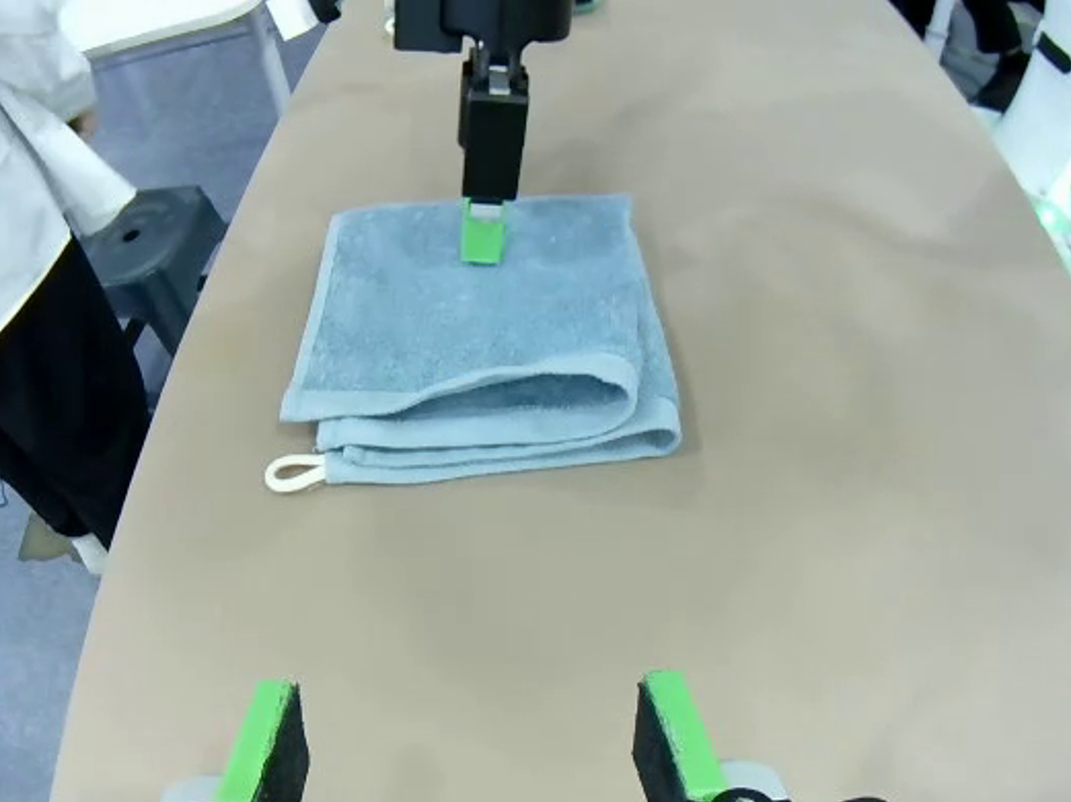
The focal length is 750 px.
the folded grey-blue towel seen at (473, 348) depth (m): 0.39
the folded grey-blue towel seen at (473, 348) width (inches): 8
